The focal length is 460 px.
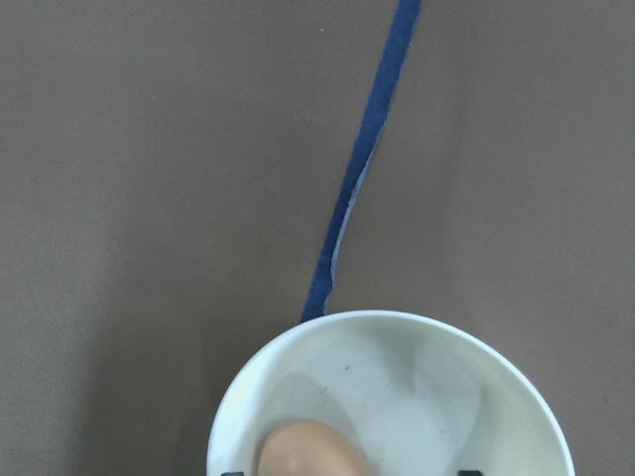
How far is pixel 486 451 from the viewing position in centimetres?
18.0

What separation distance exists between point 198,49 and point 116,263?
0.105 metres

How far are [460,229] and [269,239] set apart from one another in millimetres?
81

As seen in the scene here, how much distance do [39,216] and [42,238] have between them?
1.1 cm

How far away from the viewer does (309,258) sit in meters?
0.201

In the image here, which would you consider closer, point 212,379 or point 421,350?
point 421,350

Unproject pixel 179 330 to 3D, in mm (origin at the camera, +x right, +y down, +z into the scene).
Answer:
(-64, 42, 213)

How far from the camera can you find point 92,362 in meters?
0.222

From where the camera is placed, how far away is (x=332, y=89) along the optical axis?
0.642ft

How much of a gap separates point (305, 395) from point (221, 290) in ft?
0.195

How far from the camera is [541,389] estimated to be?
187 mm

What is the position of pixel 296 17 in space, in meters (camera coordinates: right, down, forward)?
(-0.009, -0.095, 0.197)

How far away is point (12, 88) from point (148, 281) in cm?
11.7

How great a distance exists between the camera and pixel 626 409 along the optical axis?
0.181 m

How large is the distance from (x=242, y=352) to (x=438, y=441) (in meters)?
0.091

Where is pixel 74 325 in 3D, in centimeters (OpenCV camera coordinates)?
(-11.7, 4.1, 22.2)

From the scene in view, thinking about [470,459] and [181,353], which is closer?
[470,459]

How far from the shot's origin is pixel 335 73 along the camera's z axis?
0.195 meters

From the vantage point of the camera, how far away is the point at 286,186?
0.201m

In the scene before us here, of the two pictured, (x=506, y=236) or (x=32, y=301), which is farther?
(x=32, y=301)

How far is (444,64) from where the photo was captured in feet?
0.614
